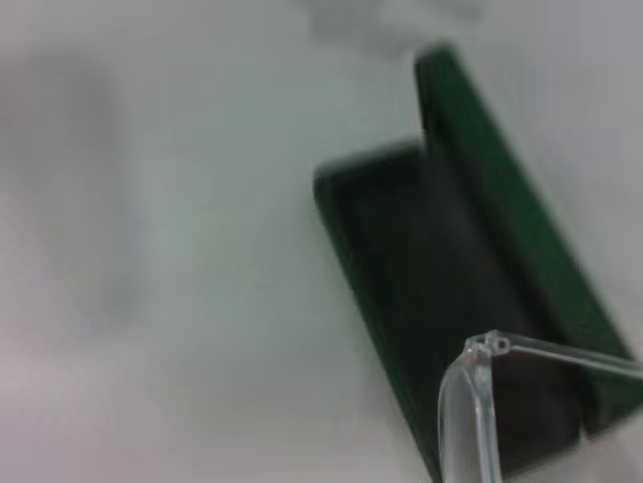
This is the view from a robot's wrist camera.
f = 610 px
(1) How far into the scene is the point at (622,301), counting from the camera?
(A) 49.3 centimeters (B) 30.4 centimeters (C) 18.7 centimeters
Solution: B
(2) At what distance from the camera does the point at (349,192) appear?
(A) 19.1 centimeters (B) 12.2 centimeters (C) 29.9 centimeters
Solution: C
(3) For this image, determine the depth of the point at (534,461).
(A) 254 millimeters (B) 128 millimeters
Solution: A
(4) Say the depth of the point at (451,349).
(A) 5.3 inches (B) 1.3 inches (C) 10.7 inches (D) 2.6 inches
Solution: C
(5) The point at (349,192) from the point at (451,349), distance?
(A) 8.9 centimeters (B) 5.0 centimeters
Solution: A
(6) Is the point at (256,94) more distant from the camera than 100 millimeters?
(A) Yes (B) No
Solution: A
